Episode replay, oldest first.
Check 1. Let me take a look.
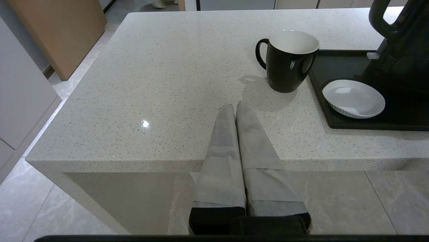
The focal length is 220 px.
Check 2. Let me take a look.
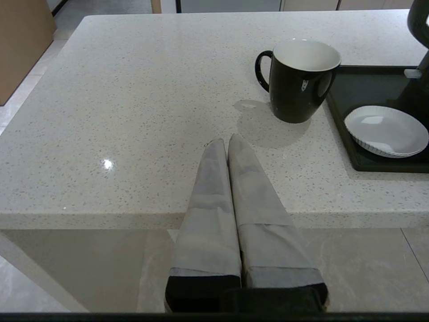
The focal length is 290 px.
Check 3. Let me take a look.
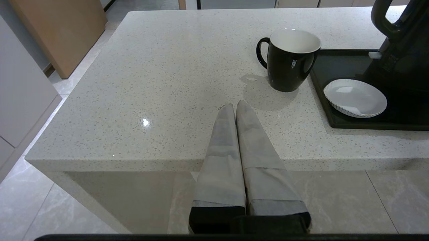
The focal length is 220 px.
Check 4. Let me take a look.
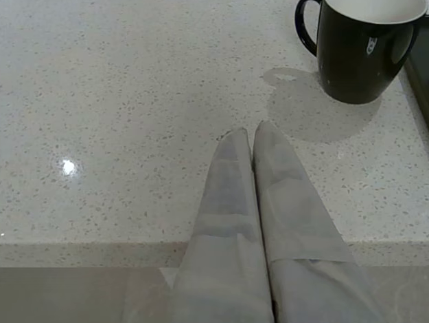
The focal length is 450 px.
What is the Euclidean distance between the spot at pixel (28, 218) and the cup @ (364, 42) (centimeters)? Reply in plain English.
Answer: The spot at pixel (28, 218) and the cup @ (364, 42) are 31.8 cm apart.
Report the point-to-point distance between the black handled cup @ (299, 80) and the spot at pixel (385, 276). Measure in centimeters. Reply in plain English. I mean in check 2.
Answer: The segment joining the black handled cup @ (299, 80) and the spot at pixel (385, 276) has a length of 102.2 cm.
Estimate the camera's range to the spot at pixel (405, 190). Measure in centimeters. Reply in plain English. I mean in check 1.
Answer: The estimated depth of the spot at pixel (405, 190) from the camera is 110.0 cm.
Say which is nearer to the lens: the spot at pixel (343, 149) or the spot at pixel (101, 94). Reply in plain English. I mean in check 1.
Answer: Between the spot at pixel (343, 149) and the spot at pixel (101, 94), the one closer to the camera is the spot at pixel (343, 149).
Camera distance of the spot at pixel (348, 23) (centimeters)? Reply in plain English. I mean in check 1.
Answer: The spot at pixel (348, 23) is at a depth of 64.5 cm.
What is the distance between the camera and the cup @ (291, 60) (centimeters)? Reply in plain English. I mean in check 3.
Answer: The distance between the lens and the cup @ (291, 60) is 37.5 cm.
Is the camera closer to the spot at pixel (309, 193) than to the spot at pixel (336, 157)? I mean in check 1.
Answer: No
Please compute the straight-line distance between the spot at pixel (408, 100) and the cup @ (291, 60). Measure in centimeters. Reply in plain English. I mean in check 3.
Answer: Taking depth into account, the spot at pixel (408, 100) and the cup @ (291, 60) are 25.5 cm apart.
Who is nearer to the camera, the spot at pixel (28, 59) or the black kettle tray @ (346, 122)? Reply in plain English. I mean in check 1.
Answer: Looking at the spot at pixel (28, 59) and the black kettle tray @ (346, 122), what sits nearer the lens is the black kettle tray @ (346, 122).
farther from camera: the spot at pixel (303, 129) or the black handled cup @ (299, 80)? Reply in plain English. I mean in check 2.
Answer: Of the pair the spot at pixel (303, 129) and the black handled cup @ (299, 80), the one farther out is the spot at pixel (303, 129).
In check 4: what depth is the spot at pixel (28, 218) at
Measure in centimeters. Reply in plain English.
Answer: The spot at pixel (28, 218) lies at roughly 36.1 cm from the camera.
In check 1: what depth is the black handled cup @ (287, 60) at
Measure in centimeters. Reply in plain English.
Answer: Measured from the camera, the black handled cup @ (287, 60) is 37.9 cm away.
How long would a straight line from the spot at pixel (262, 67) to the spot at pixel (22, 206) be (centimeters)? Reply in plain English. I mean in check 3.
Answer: The spot at pixel (262, 67) and the spot at pixel (22, 206) sit about 147.3 cm from each other.
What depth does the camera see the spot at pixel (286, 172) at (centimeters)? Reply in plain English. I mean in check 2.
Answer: The camera is separated from the spot at pixel (286, 172) by 38.8 cm.
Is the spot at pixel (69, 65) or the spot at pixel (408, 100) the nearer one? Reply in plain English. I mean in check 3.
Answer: Of the spot at pixel (69, 65) and the spot at pixel (408, 100), the one in front from the camera's view is the spot at pixel (408, 100).
